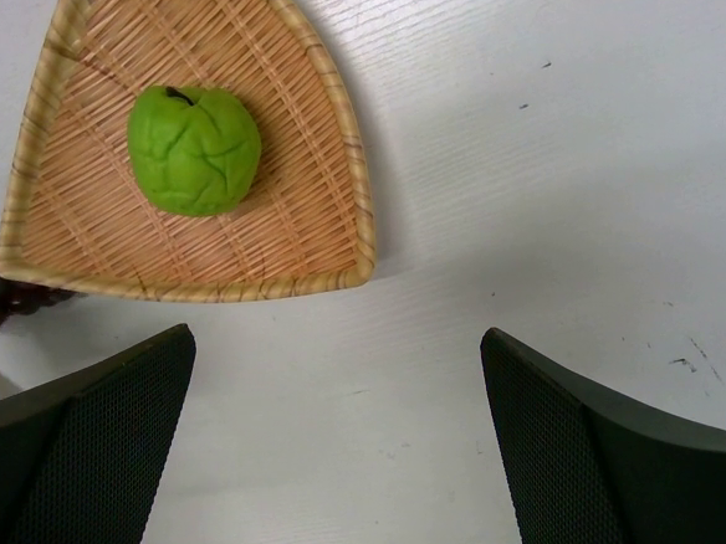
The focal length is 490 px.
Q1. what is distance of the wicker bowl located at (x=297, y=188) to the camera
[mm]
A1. Depth: 284 millimetres.

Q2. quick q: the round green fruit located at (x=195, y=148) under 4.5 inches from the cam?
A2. No

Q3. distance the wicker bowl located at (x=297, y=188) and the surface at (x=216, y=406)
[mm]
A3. Approximately 189 millimetres.

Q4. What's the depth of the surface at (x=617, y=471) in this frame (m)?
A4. Depth: 0.072 metres.

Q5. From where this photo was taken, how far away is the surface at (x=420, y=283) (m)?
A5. The depth is 0.300 metres.

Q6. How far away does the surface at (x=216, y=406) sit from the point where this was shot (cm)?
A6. About 36.8 centimetres from the camera.

